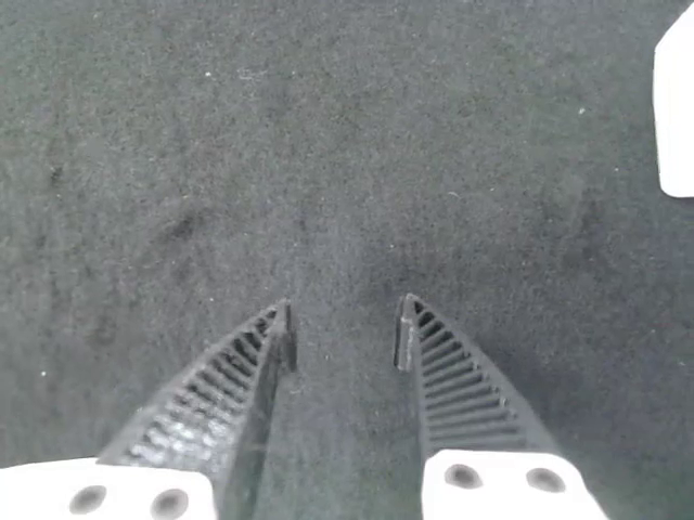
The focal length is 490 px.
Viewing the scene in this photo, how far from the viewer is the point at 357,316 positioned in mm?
151

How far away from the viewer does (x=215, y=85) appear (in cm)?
17.2

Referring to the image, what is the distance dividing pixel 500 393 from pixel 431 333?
0.082 ft

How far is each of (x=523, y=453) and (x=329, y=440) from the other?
78 millimetres

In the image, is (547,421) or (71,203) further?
(71,203)

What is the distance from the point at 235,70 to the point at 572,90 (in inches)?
4.29

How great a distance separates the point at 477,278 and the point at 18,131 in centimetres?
17.6

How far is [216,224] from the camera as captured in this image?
0.541ft

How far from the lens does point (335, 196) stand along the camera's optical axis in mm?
158

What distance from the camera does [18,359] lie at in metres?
0.17

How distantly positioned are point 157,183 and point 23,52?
0.08 m

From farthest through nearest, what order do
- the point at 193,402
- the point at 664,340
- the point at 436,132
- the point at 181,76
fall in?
the point at 181,76 > the point at 436,132 > the point at 664,340 > the point at 193,402

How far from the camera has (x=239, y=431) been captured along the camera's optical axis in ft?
0.29

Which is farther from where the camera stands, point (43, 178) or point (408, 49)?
point (43, 178)

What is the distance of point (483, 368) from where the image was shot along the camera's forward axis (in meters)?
0.10

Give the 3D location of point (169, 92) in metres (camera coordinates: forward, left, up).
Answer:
(0.175, 0.061, 0.057)

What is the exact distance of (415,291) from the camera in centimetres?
14.8

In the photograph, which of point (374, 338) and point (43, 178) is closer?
point (374, 338)

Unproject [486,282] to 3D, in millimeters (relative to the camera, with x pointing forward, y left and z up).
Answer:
(144, -43, -9)

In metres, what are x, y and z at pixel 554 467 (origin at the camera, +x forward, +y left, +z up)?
(0.078, -0.034, -0.034)

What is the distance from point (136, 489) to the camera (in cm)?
7.3

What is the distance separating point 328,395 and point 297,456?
0.02 m

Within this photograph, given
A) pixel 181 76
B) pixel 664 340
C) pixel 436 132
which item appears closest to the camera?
pixel 664 340
